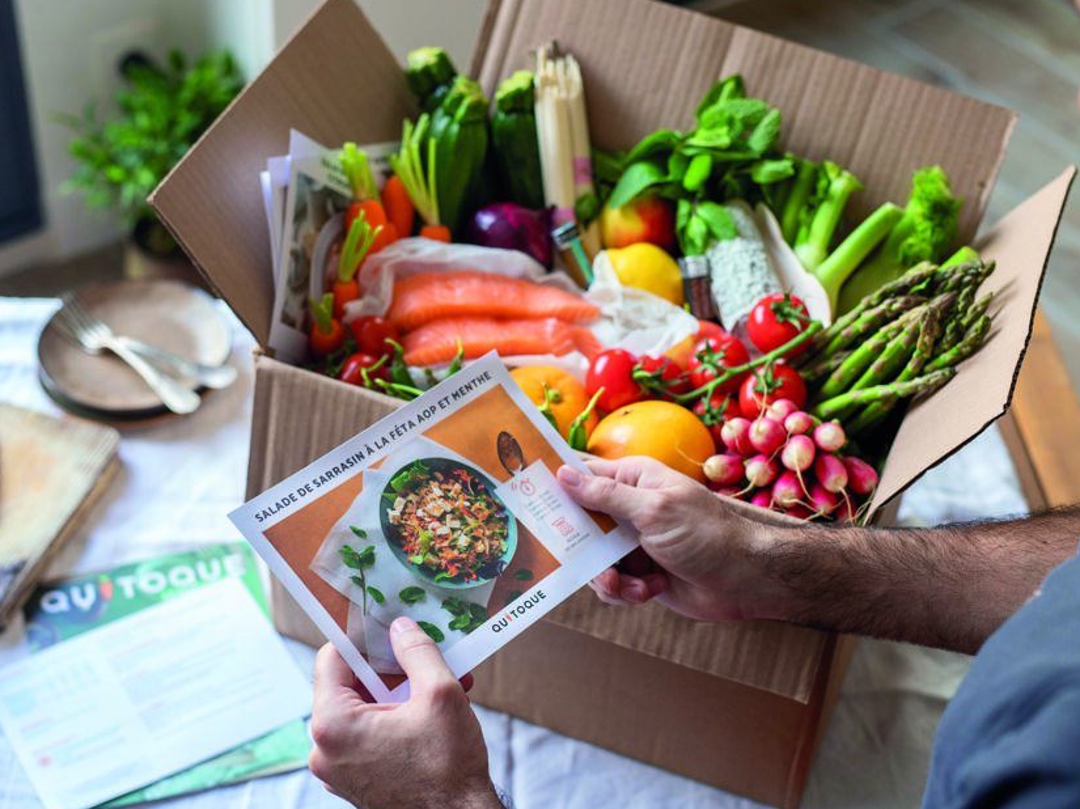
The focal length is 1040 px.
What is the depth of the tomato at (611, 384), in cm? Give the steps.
Opposite edges: (610, 348), (610, 412)
Actual size: about 6.6 cm
Size in the image = 412 - 348 = 64 px
Depth = focal length * actual size / size in the image = 1040 * 6.6 / 64 = 107.2 cm
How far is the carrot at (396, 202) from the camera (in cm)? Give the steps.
Opposite edges: (385, 183), (412, 234)
Actual size: about 6.8 cm
Size in the image = sqrt((412 - 385)^2 + (234 - 183)^2) = 58 px
Depth = focal length * actual size / size in the image = 1040 * 6.8 / 58 = 121.9 cm
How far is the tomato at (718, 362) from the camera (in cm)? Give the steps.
Opposite edges: (689, 360), (749, 360)
Actual size: about 6.3 cm
Size in the image = 749 - 689 = 60 px
Depth = focal length * actual size / size in the image = 1040 * 6.3 / 60 = 109.2 cm
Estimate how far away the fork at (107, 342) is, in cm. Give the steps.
Opposite edges: (58, 310), (193, 411)
Actual size: about 21.9 cm
Size in the image = sqrt((193 - 58)^2 + (411 - 310)^2) = 169 px
Depth = focal length * actual size / size in the image = 1040 * 21.9 / 169 = 134.8 cm
